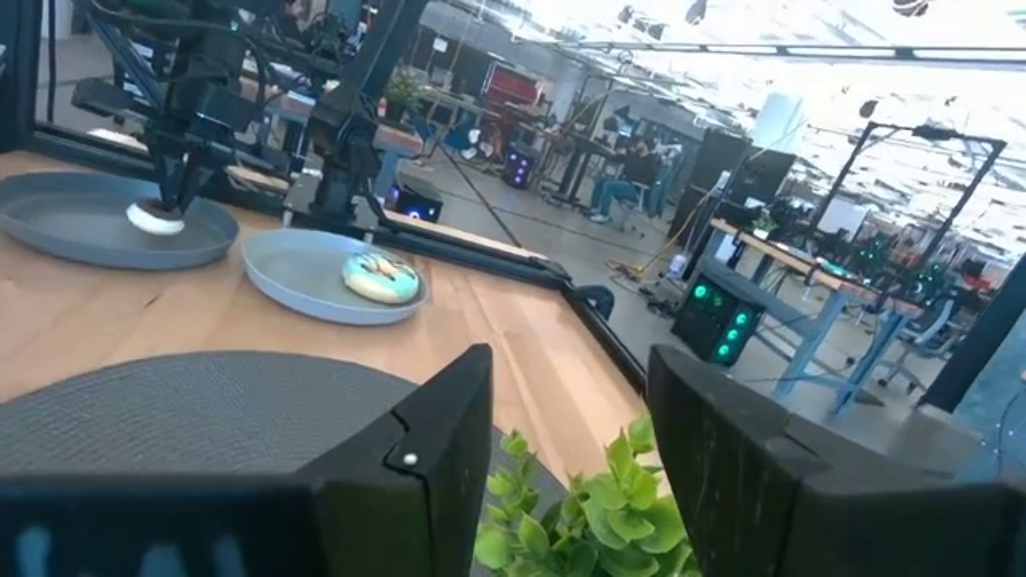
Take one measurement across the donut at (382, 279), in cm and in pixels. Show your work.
Physical size ≈ 8.1 cm
Opposite edges: (343, 268), (419, 289)
Apparent size = √((419 - 343)² + (289 - 268)²) = 79 px
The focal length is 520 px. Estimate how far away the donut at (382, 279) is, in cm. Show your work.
Depth = focal length × physical size / apparent size = 520 × 8.1 / 79 = 53.3 cm
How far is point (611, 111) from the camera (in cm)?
455.7
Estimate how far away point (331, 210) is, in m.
0.699
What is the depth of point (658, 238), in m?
4.565
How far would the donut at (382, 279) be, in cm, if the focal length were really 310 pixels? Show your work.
Depth = focal length × physical size / apparent size = 310 × 8.1 / 79 = 31.8 cm
